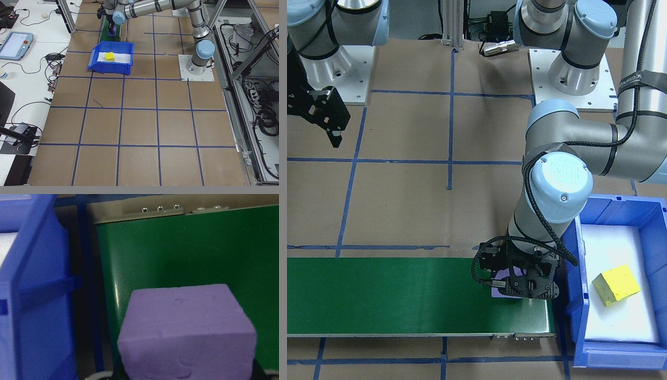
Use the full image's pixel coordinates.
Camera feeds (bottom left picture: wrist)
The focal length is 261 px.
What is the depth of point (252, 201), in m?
0.274
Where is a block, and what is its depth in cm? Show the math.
Pixel: (188, 344)
Endpoints: (118, 340), (256, 340)
Size in pixels = 256 - 118 = 138 px
Real size: about 6.2 cm
Distance from the camera = focal length * real size / size in pixels = 261 * 6.2 / 138 = 11.7 cm
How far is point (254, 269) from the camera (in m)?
0.215
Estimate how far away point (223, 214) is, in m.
0.211
